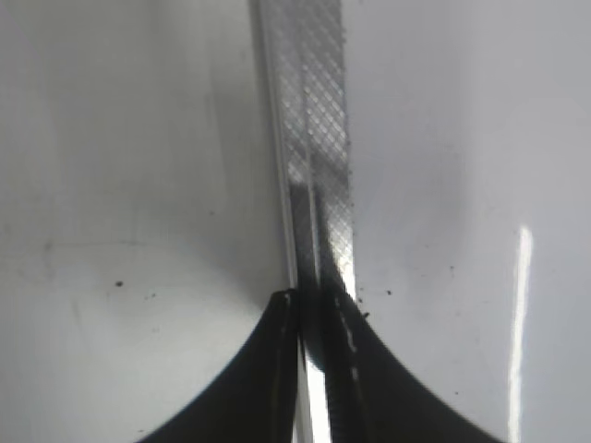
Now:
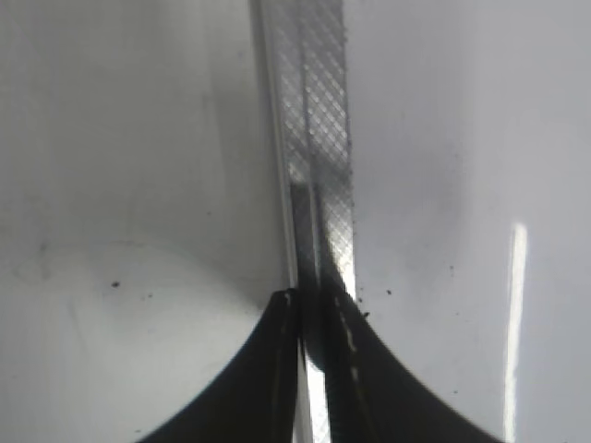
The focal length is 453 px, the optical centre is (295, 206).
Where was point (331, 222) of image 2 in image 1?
[331, 223]
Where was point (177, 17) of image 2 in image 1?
[178, 19]
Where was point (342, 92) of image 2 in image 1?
[340, 92]
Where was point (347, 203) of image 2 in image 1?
[347, 203]
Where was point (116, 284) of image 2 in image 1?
[120, 284]
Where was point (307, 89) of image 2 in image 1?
[306, 89]
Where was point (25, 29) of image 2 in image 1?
[28, 31]
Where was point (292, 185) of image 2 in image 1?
[291, 185]
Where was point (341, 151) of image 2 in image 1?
[340, 151]
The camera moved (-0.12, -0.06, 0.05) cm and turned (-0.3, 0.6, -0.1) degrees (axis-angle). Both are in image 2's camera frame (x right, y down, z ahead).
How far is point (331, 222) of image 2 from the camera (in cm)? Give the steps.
Same point in image 1: (331, 223)
Lens distortion: small
With the camera's turn undone = (331, 223) rotated by (0.3, -0.6, 0.1) degrees = (326, 221)
Shift in x = 326 - 331 = -5 px, too small to triangulate
Depth by eye: about 11.0 cm
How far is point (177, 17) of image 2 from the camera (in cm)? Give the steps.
Same point in image 1: (178, 19)
Lens distortion: small
With the camera's turn undone = (178, 19) rotated by (0.3, -0.6, 0.1) degrees = (173, 15)
Shift in x = 173 - 177 = -4 px, too small to triangulate
Depth by eye: about 10.1 cm
